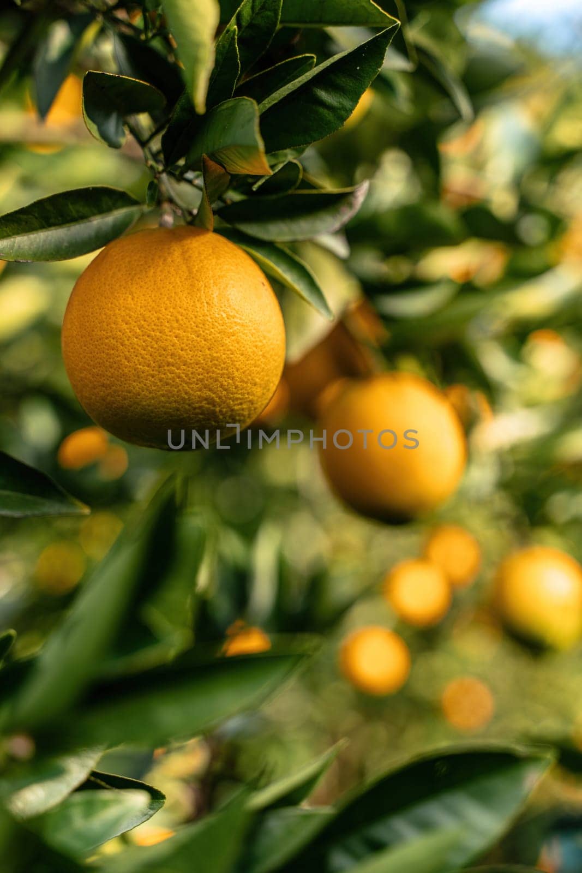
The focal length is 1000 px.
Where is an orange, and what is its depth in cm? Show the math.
Location: (172, 336)
Opposite edges: (64, 357), (282, 317)
Span in the image = √((282 − 64)² + (357 − 317)²) = 222 px
True span ≈ 8.0 cm
Depth = focal length × true span ÷ span in the image = 1000 × 8.0 ÷ 222 = 36.0 cm
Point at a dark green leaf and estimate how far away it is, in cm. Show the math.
Location: (175, 700)
Opposite edges: (52, 740), (299, 662)
Span in the image = √((299 − 52)² + (740 − 662)²) = 259 px
True span ≈ 7.5 cm
Depth = focal length × true span ÷ span in the image = 1000 × 7.5 ÷ 259 = 29.0 cm
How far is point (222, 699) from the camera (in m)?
0.292
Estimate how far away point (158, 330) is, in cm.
35.8
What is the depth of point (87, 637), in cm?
27.5
